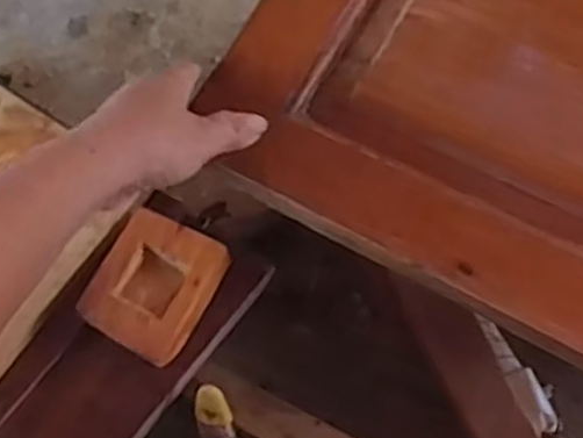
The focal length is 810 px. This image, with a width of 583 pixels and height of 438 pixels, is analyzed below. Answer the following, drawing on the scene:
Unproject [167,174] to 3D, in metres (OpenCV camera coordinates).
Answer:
(-0.065, -0.023, 0.435)

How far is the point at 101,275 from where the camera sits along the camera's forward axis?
506 mm

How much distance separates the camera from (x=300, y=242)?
2.393 feet

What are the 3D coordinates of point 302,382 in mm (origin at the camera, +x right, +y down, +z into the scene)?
(9, 139, 677)

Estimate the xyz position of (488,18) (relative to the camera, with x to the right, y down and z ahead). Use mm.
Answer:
(130, -132, 541)

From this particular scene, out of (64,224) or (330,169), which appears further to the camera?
(330,169)

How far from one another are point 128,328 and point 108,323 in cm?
1.3

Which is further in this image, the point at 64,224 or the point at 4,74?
the point at 4,74

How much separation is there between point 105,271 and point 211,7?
460 millimetres

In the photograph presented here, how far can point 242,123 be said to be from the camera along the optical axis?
1.565ft

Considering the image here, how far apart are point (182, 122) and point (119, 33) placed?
0.482 meters

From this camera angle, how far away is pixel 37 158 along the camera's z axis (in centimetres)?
37.5

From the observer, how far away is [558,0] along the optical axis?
0.539 meters

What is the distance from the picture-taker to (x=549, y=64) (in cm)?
52.2

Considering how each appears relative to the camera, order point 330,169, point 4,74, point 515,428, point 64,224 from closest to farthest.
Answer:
point 64,224
point 330,169
point 515,428
point 4,74

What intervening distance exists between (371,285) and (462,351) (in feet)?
0.400

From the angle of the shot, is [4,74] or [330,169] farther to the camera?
[4,74]

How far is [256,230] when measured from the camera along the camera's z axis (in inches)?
28.85

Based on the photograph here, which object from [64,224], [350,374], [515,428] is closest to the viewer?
[64,224]

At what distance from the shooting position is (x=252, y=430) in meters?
0.619

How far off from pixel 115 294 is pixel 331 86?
19.1 centimetres

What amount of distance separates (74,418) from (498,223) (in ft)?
0.944

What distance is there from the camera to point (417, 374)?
68.4cm
